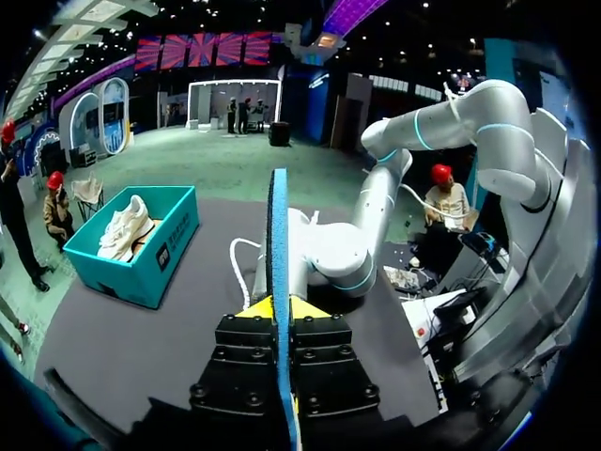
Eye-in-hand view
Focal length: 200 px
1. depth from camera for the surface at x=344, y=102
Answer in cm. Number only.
497.8
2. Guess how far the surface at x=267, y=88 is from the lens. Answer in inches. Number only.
210.4
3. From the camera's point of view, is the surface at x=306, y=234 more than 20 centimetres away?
yes
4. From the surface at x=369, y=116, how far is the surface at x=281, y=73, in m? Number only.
3.119
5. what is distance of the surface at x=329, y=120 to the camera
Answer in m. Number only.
5.617
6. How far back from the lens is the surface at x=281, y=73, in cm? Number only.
500.8
